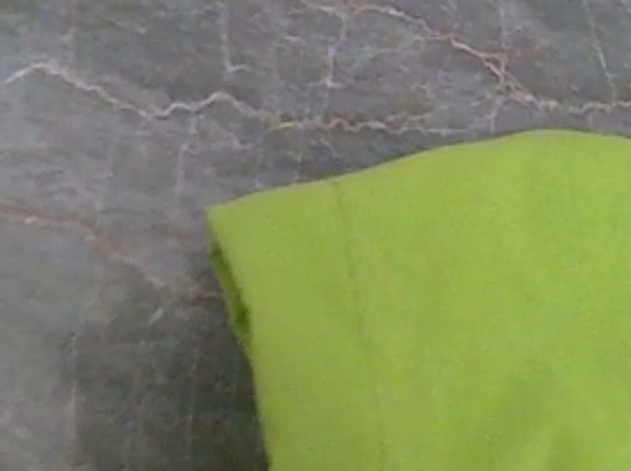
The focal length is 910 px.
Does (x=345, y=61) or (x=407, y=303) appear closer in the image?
(x=407, y=303)

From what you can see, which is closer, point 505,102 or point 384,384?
point 384,384

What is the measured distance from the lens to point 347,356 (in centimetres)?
11.7

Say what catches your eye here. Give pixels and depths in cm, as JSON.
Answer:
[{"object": "green leg hem", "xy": [303, 460], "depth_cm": 11.2}]

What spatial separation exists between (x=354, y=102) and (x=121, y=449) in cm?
6.4

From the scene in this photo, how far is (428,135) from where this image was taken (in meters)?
0.147

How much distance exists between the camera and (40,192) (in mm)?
135

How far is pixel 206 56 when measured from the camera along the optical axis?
14.3 cm

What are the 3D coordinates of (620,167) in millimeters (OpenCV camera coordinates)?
(43, -9, 135)

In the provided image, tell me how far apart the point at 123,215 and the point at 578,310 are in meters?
0.068

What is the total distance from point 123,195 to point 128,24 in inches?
1.05

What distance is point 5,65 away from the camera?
0.450 ft

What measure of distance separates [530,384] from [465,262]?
1.9 centimetres

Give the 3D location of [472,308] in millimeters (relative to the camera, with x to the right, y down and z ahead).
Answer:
(21, 10, 125)

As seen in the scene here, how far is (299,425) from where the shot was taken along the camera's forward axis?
112 millimetres

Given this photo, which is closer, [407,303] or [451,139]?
[407,303]

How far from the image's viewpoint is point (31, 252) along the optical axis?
134 millimetres

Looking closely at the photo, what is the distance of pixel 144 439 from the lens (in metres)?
0.133
